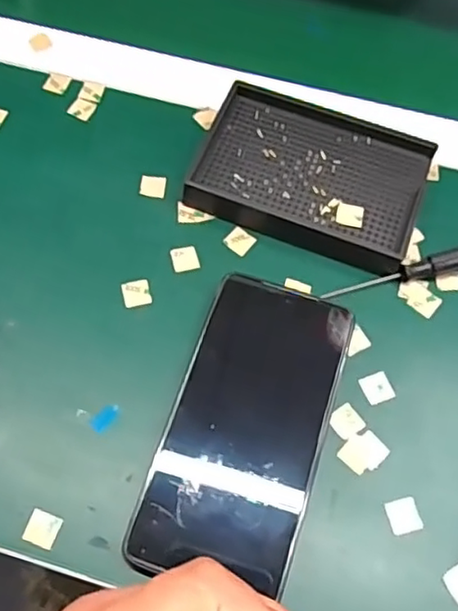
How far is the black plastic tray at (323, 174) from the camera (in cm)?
38.9
